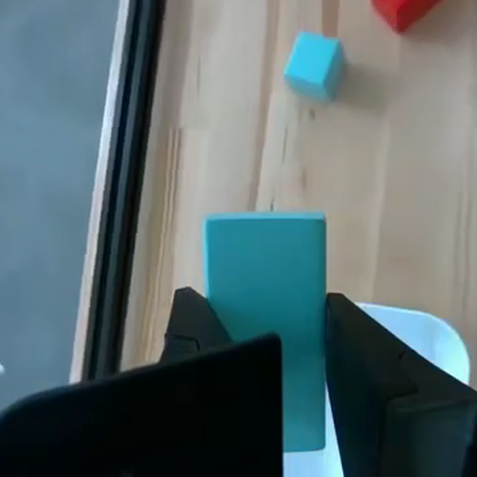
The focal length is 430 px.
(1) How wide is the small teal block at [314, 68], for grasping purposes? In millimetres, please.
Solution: 35 millimetres
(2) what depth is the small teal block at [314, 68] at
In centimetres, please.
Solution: 27.0 centimetres
